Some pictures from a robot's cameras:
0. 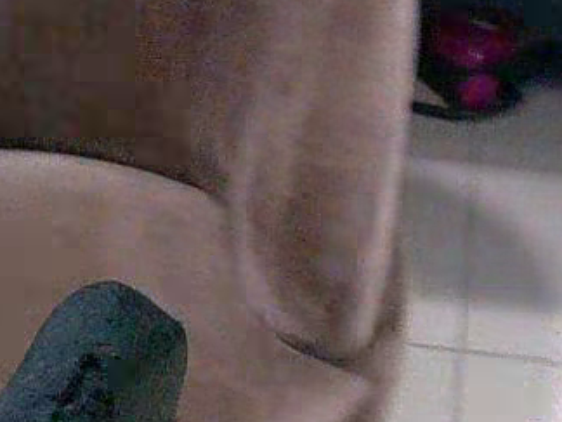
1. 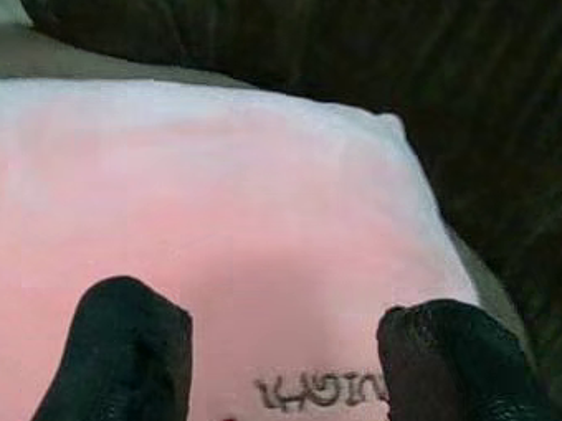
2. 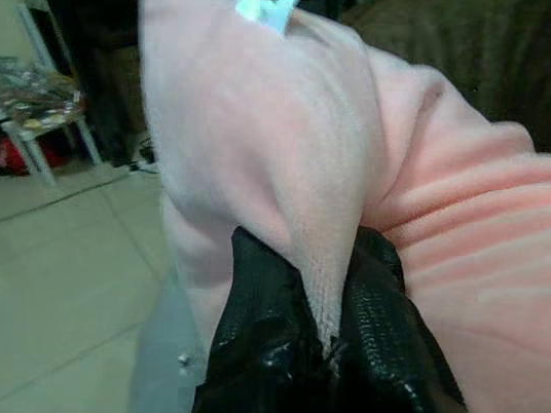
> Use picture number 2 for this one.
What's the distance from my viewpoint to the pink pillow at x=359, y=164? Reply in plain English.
Its depth is about 7.8 cm.
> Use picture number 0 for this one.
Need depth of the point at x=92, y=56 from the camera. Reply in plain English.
It's 85.9 cm away.
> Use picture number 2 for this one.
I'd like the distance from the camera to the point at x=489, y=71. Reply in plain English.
Maybe 63.6 cm.
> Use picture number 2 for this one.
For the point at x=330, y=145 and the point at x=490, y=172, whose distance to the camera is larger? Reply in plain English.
The point at x=490, y=172 is further away.
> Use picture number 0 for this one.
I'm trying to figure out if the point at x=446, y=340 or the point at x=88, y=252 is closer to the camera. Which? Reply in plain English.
The point at x=88, y=252 sits closer.
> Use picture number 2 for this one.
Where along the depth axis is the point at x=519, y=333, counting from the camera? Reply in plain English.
It's about 7.2 cm away.
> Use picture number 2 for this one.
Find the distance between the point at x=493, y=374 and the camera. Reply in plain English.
About 7.0 cm.
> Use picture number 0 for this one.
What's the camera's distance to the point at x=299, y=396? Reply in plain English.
61.9 cm from the camera.
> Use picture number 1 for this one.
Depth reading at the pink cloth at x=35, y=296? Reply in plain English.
Approximately 27.0 cm.
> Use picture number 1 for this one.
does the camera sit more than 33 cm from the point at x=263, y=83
Yes.
